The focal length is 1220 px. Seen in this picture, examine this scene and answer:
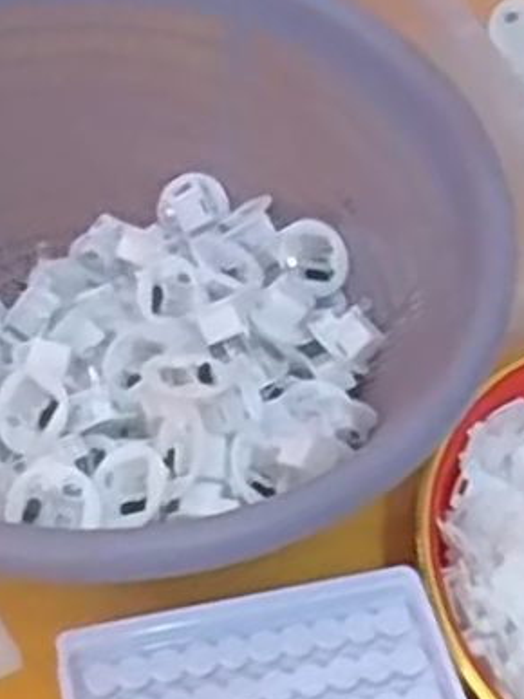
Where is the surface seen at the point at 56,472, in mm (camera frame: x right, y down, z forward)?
(-71, 42, 416)

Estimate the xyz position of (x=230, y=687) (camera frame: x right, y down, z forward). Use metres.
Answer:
(-0.010, 0.113, 0.401)

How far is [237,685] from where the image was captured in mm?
401

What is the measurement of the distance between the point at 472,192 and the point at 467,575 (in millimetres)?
140

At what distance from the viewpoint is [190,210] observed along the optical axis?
561 mm

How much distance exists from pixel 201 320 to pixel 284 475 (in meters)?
0.078

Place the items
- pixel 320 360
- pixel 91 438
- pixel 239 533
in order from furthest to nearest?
1. pixel 320 360
2. pixel 91 438
3. pixel 239 533

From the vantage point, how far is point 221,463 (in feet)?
1.391

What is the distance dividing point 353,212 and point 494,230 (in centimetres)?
10.5

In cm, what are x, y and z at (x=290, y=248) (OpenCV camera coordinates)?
(1.1, -4.2, 52.8)

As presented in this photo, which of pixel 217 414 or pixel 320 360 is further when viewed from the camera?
pixel 320 360

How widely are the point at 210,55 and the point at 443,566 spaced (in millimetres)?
240

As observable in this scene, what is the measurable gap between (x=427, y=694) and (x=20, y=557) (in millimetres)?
148

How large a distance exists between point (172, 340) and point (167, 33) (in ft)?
0.477

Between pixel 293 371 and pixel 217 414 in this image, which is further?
pixel 293 371

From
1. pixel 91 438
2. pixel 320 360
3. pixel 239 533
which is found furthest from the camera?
pixel 320 360

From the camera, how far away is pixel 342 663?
411 millimetres

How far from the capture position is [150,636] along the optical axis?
1.335ft

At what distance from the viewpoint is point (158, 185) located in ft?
1.875

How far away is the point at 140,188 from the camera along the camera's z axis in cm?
57.1

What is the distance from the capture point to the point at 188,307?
0.503m

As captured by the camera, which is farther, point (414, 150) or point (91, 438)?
point (414, 150)

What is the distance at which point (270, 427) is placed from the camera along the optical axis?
44.6 cm
